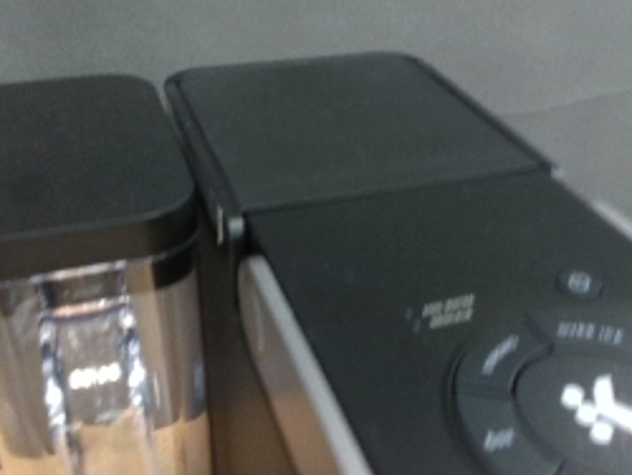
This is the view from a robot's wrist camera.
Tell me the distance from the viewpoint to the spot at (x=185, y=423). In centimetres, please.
28.9
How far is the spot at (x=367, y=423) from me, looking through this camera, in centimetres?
16.5
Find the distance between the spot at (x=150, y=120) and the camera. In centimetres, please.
29.3
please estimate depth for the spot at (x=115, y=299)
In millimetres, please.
246
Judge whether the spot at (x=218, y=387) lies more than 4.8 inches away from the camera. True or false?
true
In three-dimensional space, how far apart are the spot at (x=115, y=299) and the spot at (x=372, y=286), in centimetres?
8.7
